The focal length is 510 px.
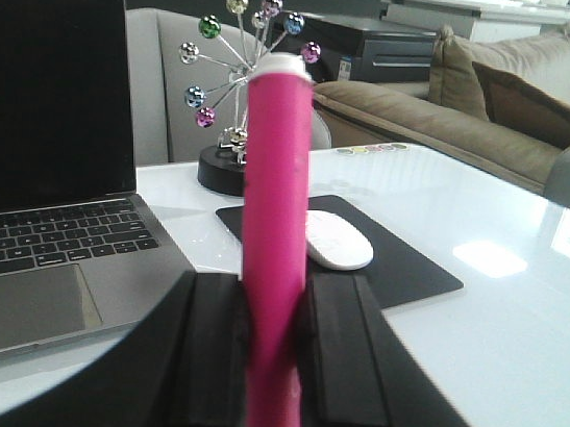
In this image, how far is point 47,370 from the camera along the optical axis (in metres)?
0.321

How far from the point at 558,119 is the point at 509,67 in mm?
561

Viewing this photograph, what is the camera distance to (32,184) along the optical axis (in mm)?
488

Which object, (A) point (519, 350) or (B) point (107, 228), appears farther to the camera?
(B) point (107, 228)

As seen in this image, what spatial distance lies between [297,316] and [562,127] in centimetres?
125.8

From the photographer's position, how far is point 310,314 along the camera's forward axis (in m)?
0.100

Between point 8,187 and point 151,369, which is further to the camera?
point 8,187

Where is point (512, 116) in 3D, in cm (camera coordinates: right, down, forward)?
(57.9, -24.9, 132.0)

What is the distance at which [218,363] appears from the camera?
0.086m

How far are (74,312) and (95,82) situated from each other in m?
0.241

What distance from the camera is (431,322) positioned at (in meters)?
0.416

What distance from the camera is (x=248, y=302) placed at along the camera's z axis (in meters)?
0.113

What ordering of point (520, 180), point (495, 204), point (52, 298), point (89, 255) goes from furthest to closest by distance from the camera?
point (520, 180) > point (495, 204) > point (89, 255) > point (52, 298)

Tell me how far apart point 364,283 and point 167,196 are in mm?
485

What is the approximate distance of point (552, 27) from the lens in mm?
2223

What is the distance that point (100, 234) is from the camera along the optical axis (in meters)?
0.457

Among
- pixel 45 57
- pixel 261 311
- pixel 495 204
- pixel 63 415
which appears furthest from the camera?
pixel 495 204

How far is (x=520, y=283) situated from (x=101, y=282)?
37.4 cm

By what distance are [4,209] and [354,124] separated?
1167mm

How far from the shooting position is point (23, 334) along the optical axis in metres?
0.333

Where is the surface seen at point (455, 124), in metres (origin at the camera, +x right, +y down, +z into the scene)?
(0.430, -0.225, 1.295)

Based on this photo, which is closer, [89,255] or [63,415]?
[63,415]

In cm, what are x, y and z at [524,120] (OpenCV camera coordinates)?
(59.2, -23.1, 128.0)
